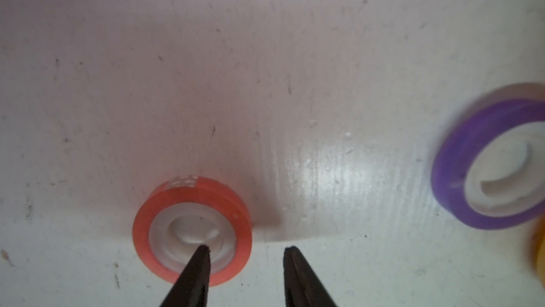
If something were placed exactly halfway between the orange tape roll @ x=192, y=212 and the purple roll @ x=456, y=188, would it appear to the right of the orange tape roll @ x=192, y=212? yes
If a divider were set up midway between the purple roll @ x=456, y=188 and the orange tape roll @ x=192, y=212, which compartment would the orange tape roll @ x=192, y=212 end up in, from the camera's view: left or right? left
